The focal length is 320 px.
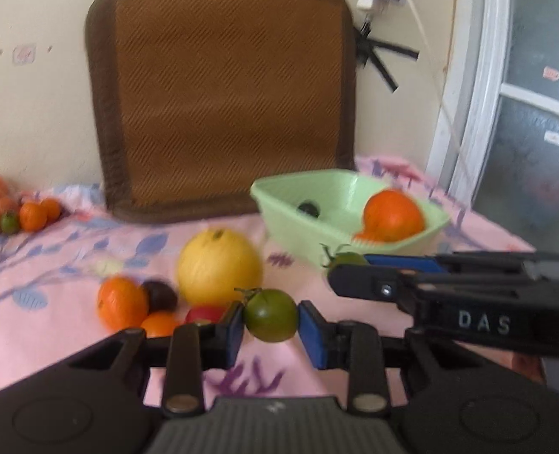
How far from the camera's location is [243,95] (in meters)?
0.40

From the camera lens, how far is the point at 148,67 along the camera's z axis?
339 mm

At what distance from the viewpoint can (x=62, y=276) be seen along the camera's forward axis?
0.23m

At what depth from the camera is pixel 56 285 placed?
21.8cm

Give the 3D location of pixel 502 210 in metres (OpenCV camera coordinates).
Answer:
(0.449, -0.037, 0.524)

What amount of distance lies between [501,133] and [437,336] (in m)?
0.60

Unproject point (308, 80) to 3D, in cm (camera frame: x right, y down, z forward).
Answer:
(4.2, -21.5, 43.0)

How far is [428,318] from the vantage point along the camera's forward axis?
0.11 m

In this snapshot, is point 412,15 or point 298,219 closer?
point 298,219

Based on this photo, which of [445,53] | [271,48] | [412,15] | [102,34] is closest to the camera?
[102,34]

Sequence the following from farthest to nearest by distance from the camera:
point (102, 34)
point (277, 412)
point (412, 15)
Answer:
point (412, 15) → point (102, 34) → point (277, 412)

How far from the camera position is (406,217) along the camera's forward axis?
0.967 ft

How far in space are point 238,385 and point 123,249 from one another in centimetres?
18.6

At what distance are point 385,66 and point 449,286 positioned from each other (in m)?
0.51

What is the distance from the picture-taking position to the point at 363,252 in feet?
0.75

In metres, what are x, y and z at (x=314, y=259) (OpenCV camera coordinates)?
(0.032, 0.029, 0.286)

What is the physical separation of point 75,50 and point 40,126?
10.9 centimetres

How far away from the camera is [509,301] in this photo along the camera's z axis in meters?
0.09

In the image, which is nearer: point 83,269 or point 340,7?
point 83,269

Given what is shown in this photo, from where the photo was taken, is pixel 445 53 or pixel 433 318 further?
pixel 445 53

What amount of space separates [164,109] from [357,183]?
0.27 metres

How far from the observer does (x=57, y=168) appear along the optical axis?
1.150 feet

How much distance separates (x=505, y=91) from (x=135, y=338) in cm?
68.1
